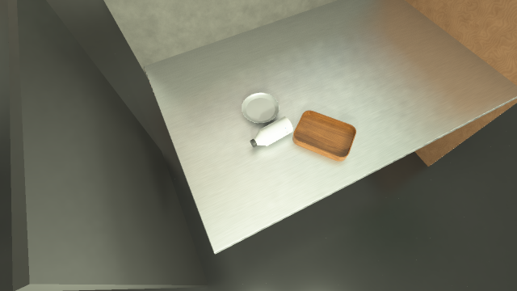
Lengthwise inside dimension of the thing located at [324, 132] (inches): 8.0 inches
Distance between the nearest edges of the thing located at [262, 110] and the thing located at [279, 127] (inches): 1.1 inches
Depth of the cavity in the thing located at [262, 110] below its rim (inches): 0.5 inches
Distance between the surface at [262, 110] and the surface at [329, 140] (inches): 11.3 inches
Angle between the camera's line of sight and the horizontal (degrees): 61 deg
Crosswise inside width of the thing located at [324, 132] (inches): 5.7 inches
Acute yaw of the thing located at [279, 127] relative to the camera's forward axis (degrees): 60 deg
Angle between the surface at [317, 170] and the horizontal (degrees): 0 deg
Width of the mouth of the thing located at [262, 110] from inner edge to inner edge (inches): 5.9 inches
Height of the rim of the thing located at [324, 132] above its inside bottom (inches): 1.0 inches
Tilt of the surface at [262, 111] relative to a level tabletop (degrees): 0 deg
